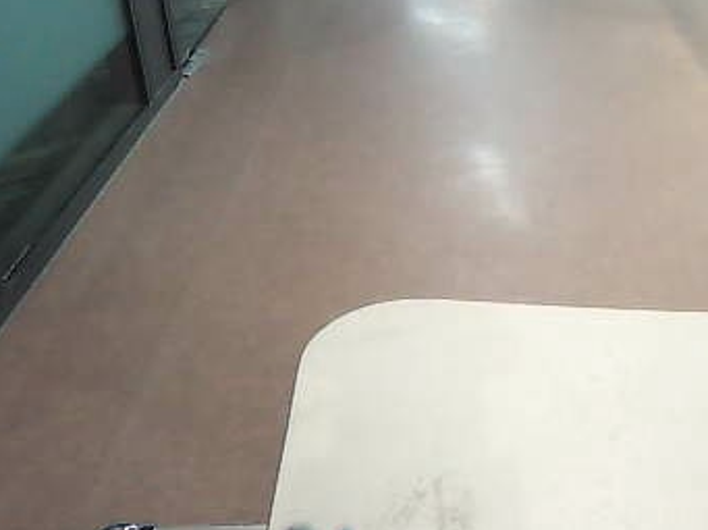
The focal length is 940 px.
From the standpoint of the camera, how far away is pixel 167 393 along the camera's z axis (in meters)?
1.602

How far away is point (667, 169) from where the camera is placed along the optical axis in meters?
2.109

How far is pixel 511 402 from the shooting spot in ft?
1.219

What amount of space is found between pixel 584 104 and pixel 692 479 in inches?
87.53

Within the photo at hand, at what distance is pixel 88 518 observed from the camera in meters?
1.387

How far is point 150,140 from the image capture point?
8.088 feet

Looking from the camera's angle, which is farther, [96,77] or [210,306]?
[96,77]

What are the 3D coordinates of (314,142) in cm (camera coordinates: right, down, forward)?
(-10.0, -31.1, 238.3)

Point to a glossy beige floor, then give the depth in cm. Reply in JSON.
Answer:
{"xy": [559, 86], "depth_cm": 256.1}

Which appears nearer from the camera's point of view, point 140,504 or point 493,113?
point 140,504

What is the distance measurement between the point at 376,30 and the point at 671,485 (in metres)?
2.858

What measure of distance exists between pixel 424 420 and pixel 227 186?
189.7 cm

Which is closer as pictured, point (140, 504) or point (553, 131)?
point (140, 504)

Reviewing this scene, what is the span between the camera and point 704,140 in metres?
2.217

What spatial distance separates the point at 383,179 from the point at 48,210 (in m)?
0.727

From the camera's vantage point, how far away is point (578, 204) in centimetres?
200.6

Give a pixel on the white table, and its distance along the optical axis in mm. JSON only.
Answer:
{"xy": [704, 504], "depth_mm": 320}

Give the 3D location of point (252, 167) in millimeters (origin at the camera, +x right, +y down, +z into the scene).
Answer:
(-247, -238, 2295)

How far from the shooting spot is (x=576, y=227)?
1931 millimetres
